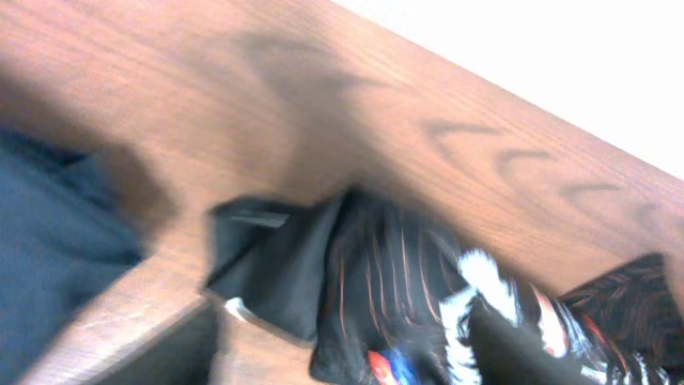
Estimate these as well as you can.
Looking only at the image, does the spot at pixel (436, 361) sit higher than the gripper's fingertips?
no
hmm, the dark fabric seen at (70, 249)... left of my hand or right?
left
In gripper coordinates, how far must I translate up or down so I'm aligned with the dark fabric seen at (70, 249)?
down: 2.9 cm
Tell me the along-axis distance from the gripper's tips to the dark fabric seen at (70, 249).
approx. 7.1 cm
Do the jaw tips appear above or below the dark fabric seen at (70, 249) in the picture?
below
